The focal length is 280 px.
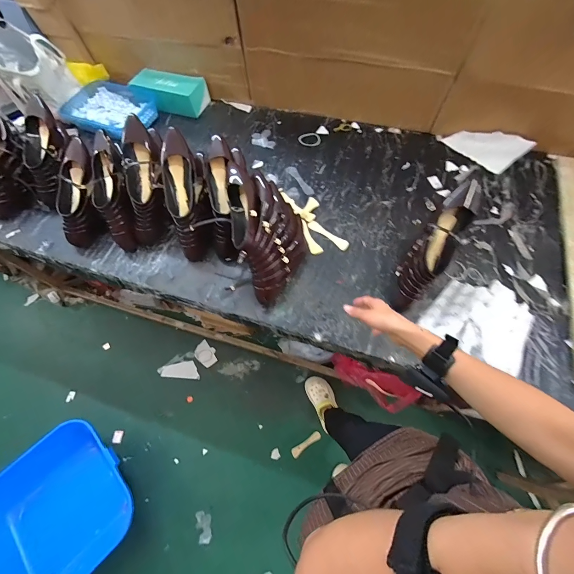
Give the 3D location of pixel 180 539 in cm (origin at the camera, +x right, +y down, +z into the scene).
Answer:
(-43.3, 102.7, 112.3)

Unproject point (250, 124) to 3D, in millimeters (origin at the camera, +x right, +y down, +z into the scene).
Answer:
(-146, -650, 1101)

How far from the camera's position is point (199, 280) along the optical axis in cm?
81.2

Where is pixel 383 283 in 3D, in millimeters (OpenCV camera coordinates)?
(275, -11, 790)

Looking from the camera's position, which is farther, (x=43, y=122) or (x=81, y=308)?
(x=81, y=308)

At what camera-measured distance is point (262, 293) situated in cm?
75.5

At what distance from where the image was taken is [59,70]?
1039 mm

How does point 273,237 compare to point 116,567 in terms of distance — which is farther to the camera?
point 116,567

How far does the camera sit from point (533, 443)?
0.332 m

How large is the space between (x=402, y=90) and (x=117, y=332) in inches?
68.22

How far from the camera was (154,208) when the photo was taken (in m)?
0.852

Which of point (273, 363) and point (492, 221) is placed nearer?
point (492, 221)

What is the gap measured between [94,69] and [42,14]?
0.648 feet

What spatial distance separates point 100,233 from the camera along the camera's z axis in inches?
35.40

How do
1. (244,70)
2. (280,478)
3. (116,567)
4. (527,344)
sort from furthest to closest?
(116,567)
(280,478)
(244,70)
(527,344)

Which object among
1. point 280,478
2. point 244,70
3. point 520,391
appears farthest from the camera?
point 280,478

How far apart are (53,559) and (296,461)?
3.505ft

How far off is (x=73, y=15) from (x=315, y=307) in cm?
147.0

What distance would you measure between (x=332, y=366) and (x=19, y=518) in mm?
1457

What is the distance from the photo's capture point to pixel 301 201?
0.928 m

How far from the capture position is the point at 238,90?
3.698 feet

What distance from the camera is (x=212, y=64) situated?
42.21 inches

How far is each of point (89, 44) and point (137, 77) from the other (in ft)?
0.763
